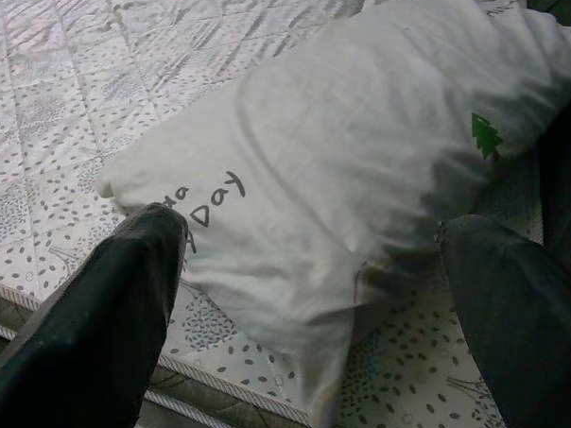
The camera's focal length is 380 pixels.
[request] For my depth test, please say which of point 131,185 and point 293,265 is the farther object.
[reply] Point 131,185
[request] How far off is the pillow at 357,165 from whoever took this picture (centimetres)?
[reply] Roughly 33.4 cm
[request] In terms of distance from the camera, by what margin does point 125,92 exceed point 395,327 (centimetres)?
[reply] Roughly 19.5 cm
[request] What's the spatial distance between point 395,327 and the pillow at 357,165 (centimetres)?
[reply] Roughly 19.0 cm
